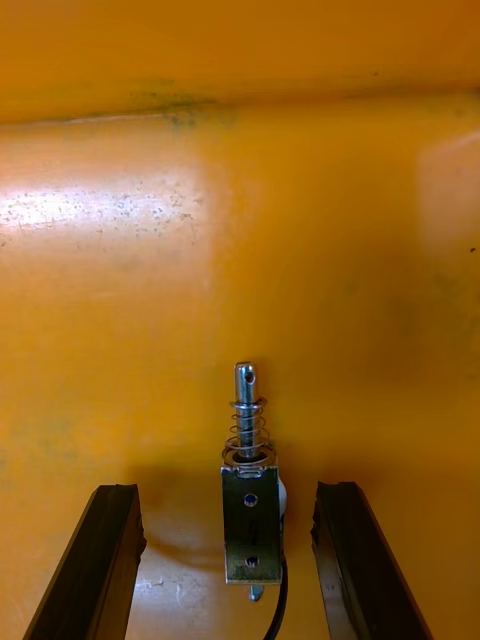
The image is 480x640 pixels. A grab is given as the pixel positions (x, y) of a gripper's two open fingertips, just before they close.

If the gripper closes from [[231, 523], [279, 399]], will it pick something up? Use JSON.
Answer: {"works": false, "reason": "finger_hits_object"}

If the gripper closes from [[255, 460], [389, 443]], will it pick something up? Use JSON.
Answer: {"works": false, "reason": "finger_hits_object"}

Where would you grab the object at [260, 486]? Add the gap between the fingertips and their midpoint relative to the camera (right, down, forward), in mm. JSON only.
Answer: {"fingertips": [[183, 462], [326, 464]], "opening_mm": 38, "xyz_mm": [6, 40, 103]}

